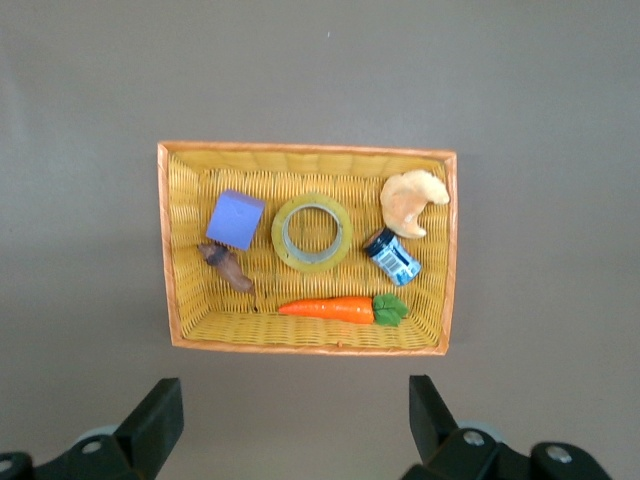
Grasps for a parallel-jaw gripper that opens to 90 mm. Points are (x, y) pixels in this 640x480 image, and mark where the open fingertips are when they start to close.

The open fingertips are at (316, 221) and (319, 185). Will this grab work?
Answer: Yes

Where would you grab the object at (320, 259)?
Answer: [[328, 233], [356, 238]]

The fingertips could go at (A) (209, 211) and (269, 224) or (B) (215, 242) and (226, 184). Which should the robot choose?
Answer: A

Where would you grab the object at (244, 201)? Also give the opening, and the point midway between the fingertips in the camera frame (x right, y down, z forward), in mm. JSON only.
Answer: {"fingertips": [[212, 207], [266, 228]], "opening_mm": 80, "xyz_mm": [-116, -33, 542]}

